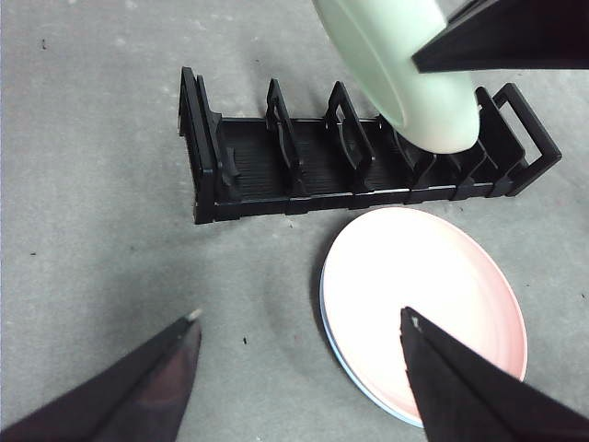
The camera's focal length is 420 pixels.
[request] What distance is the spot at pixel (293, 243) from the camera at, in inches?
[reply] 16.0in
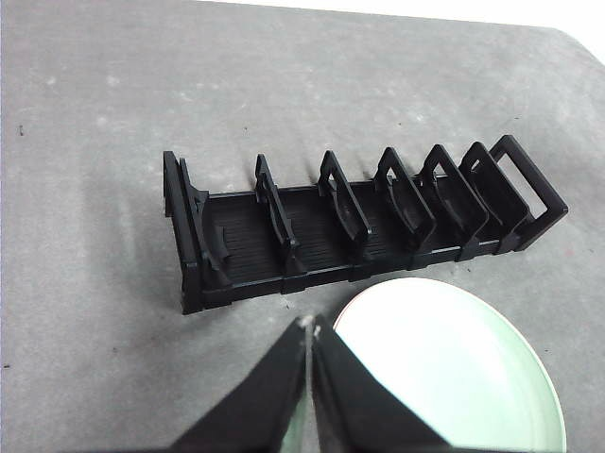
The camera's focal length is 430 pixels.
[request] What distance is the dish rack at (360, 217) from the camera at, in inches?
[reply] 14.9in
